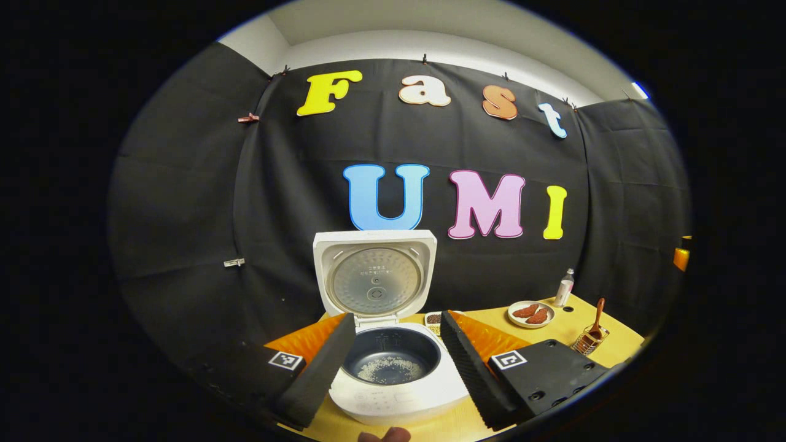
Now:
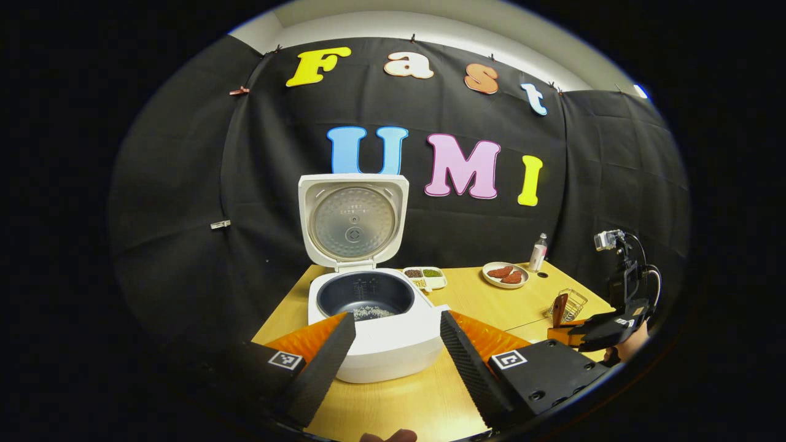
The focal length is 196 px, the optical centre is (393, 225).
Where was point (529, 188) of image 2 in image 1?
[554, 220]
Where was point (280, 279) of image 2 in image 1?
[296, 317]
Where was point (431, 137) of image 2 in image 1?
[453, 175]
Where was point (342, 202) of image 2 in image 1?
[363, 264]
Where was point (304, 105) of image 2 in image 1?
[317, 138]
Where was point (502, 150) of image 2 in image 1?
[527, 183]
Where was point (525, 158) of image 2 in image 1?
[550, 189]
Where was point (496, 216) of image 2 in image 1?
[522, 254]
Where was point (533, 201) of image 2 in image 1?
[558, 234]
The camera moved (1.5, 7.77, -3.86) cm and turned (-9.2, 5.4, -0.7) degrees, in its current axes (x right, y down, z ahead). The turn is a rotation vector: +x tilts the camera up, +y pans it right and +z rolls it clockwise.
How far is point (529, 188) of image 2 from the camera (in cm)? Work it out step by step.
Same point in image 1: (554, 220)
Lens distortion: too large to triangulate
Depth ≈ 82.5 cm
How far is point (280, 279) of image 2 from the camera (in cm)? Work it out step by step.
Same point in image 1: (296, 317)
Lens distortion: too large to triangulate
Depth ≈ 84.4 cm
